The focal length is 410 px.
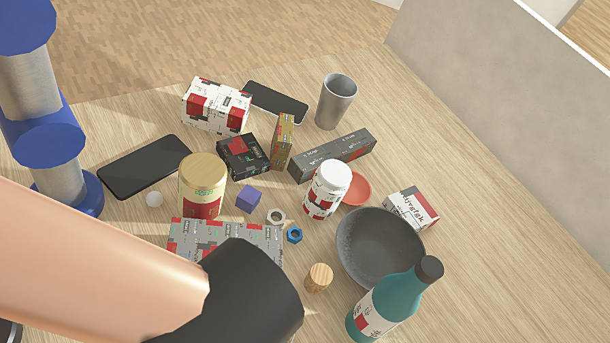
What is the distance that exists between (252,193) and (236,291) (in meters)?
0.42

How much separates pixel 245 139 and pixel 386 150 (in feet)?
1.06

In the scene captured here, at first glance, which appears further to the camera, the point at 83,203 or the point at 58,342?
the point at 83,203

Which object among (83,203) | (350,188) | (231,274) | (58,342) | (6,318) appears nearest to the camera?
(6,318)

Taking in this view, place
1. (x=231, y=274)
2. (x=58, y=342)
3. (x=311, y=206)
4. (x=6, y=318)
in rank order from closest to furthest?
(x=6, y=318) → (x=231, y=274) → (x=58, y=342) → (x=311, y=206)

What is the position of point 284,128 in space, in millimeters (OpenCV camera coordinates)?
(-38, -79, 753)

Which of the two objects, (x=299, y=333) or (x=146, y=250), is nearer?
(x=146, y=250)

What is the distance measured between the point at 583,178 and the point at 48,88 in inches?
37.54

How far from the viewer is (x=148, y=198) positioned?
67.2cm

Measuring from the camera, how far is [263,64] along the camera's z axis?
229.3cm

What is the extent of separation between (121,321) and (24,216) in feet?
0.29

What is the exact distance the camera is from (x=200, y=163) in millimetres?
632

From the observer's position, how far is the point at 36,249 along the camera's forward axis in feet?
0.78

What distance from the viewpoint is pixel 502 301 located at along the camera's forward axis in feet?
2.47

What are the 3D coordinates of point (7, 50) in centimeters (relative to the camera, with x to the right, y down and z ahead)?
(-27.5, -11.2, 37.6)

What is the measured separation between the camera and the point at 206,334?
280mm

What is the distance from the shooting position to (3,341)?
0.50m

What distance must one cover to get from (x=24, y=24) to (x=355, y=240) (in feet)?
1.88

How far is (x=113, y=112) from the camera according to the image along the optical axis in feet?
2.58

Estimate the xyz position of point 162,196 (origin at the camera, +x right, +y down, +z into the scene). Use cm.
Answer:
(-24.0, 4.2, 68.4)

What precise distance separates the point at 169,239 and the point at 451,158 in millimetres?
660

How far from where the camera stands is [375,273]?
2.351 feet
